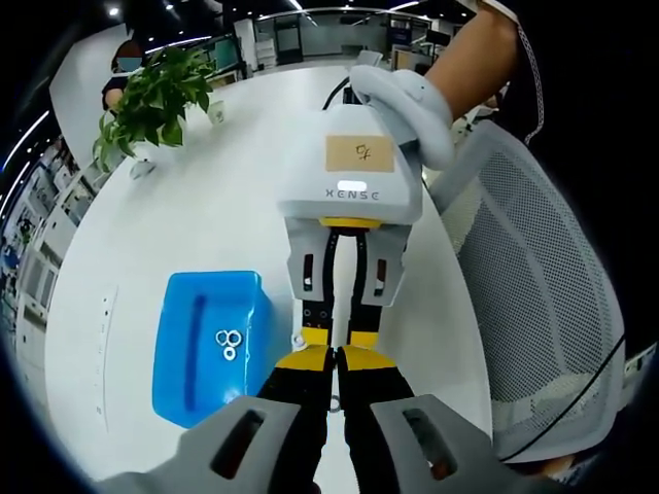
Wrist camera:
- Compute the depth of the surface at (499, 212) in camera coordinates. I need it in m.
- approximately 0.23 meters
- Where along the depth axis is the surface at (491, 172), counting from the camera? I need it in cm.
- approximately 24 centimeters
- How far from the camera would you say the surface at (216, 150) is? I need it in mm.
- approximately 459 millimeters
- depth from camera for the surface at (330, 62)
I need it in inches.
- approximately 158 inches
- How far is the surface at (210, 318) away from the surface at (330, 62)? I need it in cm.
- approximately 610 centimeters
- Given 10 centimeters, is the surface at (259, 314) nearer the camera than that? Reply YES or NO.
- NO
